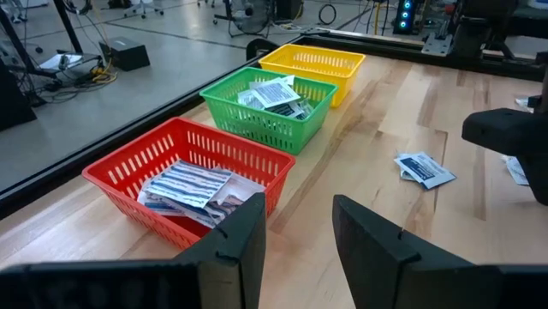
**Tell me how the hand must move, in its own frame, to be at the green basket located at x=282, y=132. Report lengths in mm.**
3 left, 29 down, 218 forward

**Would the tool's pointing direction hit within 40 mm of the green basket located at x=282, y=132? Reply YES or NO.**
YES

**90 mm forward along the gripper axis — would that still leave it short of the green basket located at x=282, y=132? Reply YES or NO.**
YES

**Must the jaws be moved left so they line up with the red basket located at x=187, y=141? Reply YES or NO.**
YES

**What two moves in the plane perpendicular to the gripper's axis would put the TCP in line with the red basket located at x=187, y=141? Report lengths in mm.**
111 left, 34 down

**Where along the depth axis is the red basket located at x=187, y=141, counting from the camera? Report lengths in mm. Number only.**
310

